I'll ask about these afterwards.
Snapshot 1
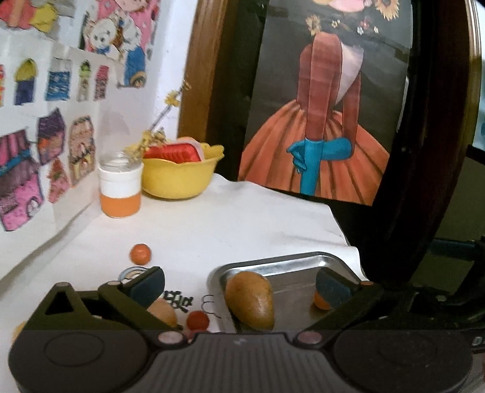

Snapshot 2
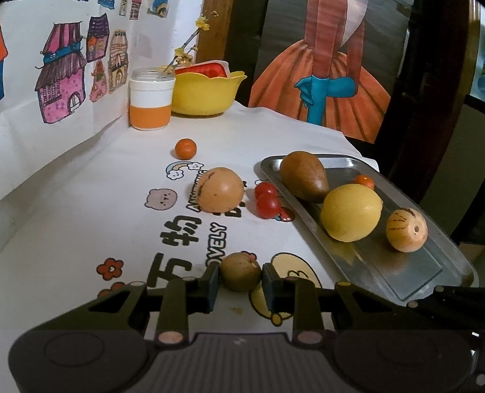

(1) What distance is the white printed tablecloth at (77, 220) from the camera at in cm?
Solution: The white printed tablecloth at (77, 220) is at a depth of 18.5 cm.
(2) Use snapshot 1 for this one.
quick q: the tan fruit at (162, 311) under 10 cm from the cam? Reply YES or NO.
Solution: NO.
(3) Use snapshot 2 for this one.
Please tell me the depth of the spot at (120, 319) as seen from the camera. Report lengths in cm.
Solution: The depth of the spot at (120, 319) is 6.2 cm.
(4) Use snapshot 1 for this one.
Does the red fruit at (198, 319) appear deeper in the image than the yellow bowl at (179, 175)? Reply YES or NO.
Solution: NO.
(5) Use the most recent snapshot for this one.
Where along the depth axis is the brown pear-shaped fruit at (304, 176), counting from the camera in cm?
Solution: As far as I can tell, the brown pear-shaped fruit at (304, 176) is 25.5 cm from the camera.
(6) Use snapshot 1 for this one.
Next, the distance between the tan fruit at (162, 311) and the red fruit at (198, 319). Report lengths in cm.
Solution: The direct distance between the tan fruit at (162, 311) and the red fruit at (198, 319) works out to 3.8 cm.
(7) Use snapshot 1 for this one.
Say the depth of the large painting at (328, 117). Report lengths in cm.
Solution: The large painting at (328, 117) appears at a camera distance of 79.5 cm.
